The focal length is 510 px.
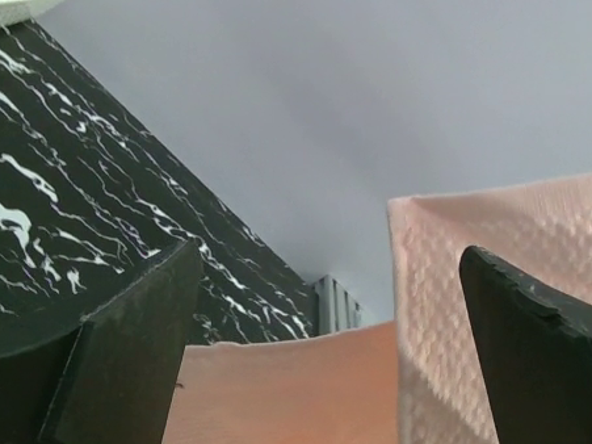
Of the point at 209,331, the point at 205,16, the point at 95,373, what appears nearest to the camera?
the point at 95,373

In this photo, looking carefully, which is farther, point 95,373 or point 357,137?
point 357,137

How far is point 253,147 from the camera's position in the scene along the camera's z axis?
2.293ft

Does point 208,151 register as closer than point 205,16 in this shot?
No

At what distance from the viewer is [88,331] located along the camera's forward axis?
88 mm

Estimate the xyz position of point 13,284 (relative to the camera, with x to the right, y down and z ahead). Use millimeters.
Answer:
(-190, 42, 362)

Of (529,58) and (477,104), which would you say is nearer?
(529,58)

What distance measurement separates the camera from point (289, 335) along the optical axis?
620mm

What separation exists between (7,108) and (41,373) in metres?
0.45

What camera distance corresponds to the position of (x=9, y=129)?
1.445 ft

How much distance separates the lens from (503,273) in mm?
118

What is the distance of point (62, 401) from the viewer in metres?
0.08

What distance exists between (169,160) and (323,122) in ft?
0.68

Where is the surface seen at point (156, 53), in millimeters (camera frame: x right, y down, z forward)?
(-173, -210, 640)

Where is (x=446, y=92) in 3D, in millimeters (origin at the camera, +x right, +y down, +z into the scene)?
(196, -168, 645)

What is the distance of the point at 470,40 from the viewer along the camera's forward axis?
1.993 feet

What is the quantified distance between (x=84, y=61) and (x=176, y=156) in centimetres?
14.9

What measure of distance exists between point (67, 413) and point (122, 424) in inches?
0.91

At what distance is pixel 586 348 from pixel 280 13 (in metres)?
0.61

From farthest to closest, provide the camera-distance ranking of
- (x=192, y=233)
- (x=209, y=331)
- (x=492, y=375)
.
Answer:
(x=192, y=233) > (x=209, y=331) > (x=492, y=375)

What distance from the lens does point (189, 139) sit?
0.69 metres

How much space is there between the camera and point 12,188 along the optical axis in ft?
1.34

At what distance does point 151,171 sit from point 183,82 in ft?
0.48
